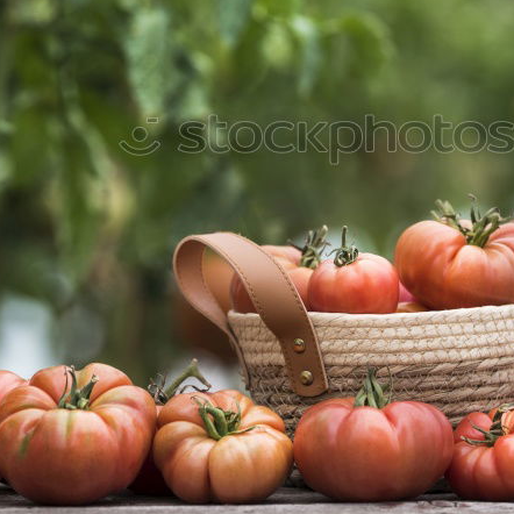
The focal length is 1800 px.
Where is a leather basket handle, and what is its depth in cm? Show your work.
Pixel: (263, 298)
Edge pixels: (188, 236), (326, 388)
Size in pixels = sqrt((326 - 188)^2 + (388 - 236)^2) = 205 px
Actual size: about 11.6 cm
Depth = focal length * actual size / size in pixels = 1800 * 11.6 / 205 = 101.9 cm
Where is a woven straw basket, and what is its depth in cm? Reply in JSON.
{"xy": [376, 340], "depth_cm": 102.2}
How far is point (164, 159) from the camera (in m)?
1.427
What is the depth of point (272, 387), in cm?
106.2
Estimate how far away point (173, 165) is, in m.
1.419
